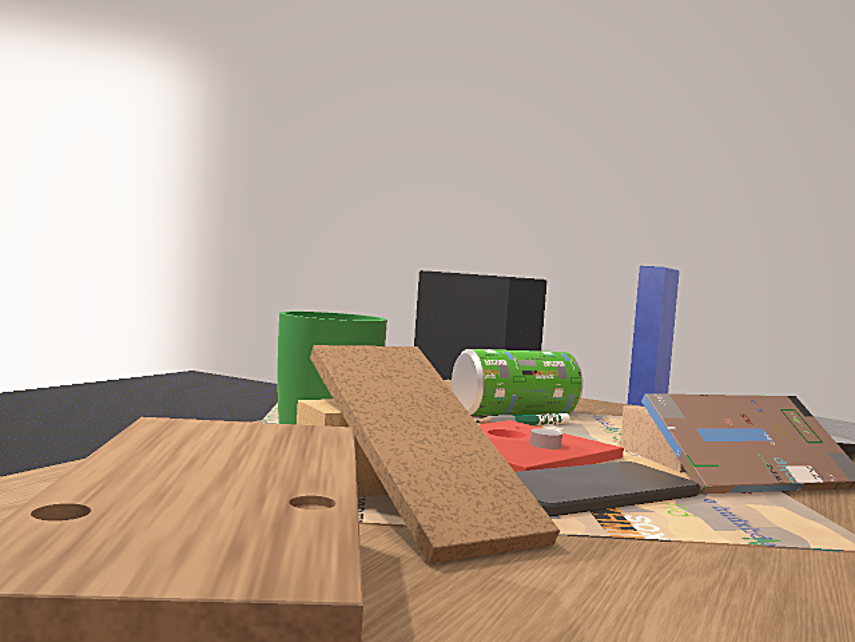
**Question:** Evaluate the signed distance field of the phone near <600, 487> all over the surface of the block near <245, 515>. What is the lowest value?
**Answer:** 12 centimeters

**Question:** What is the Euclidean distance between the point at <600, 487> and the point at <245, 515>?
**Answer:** 32 centimeters

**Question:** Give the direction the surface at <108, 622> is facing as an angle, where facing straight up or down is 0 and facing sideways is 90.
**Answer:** 90°

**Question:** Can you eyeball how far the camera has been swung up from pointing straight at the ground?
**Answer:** 86°

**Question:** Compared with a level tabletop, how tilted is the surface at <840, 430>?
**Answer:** 19°

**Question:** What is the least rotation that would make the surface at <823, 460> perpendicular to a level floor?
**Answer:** 57°

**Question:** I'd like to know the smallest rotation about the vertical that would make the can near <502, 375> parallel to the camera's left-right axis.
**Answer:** 24°

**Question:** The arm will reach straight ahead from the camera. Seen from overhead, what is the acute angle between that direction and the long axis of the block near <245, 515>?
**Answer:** 6°

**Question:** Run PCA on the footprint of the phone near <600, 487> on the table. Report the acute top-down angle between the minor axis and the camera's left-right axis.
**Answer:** 58°

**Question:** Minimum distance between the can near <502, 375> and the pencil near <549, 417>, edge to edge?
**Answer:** 2 centimeters

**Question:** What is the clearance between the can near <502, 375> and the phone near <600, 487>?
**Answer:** 19 centimeters

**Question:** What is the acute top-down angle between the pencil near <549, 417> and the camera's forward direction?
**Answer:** 62°

